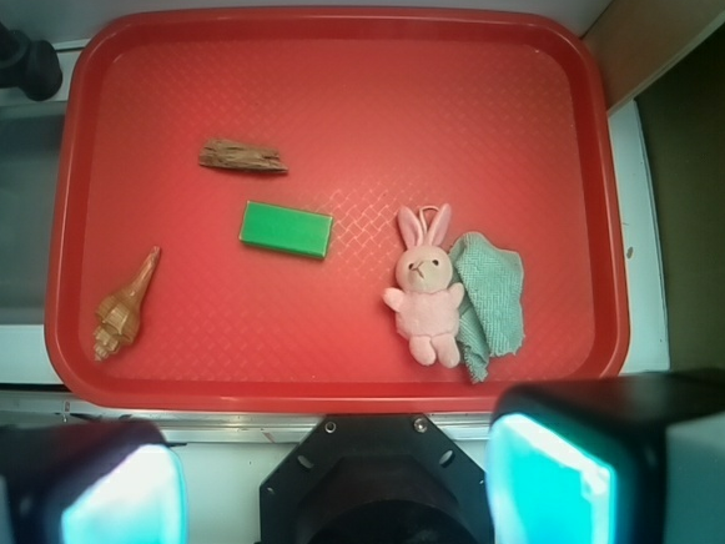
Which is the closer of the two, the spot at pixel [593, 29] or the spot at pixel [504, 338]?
When the spot at pixel [593, 29] and the spot at pixel [504, 338] are compared by distance to the camera, the closer is the spot at pixel [504, 338].
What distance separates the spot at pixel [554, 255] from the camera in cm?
The depth of the spot at pixel [554, 255] is 30.8cm.
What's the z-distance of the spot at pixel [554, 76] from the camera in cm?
Measured from the camera, the spot at pixel [554, 76] is 32.7cm away.
